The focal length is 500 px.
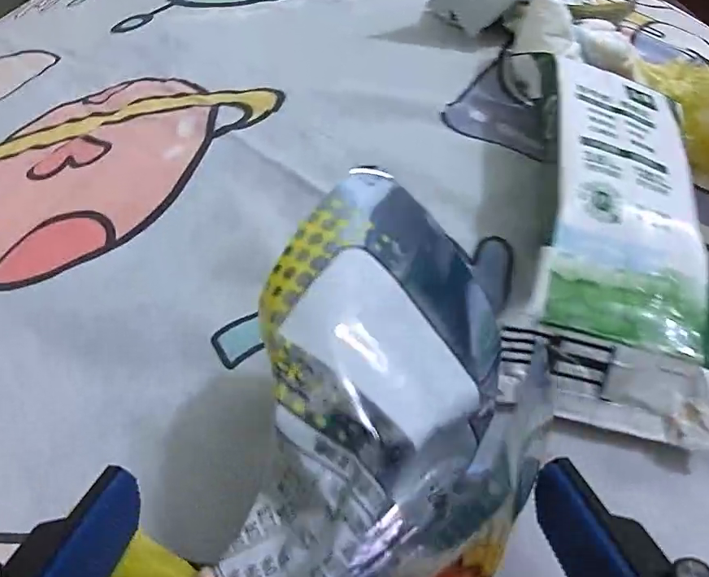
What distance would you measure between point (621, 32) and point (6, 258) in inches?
15.42

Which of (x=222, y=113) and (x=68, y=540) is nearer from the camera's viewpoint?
(x=68, y=540)

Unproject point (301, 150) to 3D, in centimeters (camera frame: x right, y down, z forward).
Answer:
(-2.2, -5.9, 20.6)

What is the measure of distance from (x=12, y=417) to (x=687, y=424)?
223mm

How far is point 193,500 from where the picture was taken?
0.128m

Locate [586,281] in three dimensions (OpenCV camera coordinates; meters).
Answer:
(0.065, -0.003, 0.130)

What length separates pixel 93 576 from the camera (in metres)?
0.077

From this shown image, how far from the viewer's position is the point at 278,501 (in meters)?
0.095

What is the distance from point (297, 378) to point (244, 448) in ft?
0.181

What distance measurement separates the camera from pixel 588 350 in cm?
12.8

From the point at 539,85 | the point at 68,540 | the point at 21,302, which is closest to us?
the point at 68,540

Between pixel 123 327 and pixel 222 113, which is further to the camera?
pixel 222 113

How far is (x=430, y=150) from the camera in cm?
20.4

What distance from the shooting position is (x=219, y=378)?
0.150 meters

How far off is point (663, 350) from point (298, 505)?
0.108 meters

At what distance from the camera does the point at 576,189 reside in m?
0.139

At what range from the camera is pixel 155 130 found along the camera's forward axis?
0.726 feet

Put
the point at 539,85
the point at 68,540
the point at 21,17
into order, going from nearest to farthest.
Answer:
the point at 68,540
the point at 539,85
the point at 21,17

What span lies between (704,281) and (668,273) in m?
0.015

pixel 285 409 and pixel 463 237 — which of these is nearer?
pixel 285 409

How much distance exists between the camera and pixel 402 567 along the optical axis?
0.279 ft

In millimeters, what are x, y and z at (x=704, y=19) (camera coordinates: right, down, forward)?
(1476, -1168, 1496)

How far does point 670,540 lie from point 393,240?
12.0 cm
